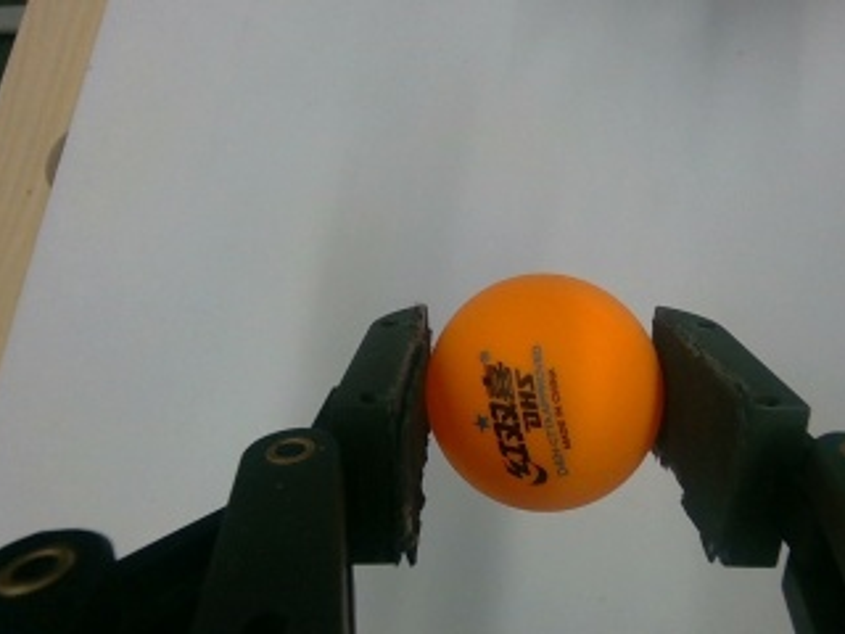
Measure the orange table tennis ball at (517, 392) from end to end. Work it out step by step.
Actual size: about 3.4 cm
Opposite edges: (426, 392), (661, 392)
Size in pixels = 661 - 426 = 235 px
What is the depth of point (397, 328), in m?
0.092
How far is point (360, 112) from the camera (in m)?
0.315
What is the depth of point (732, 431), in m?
0.069
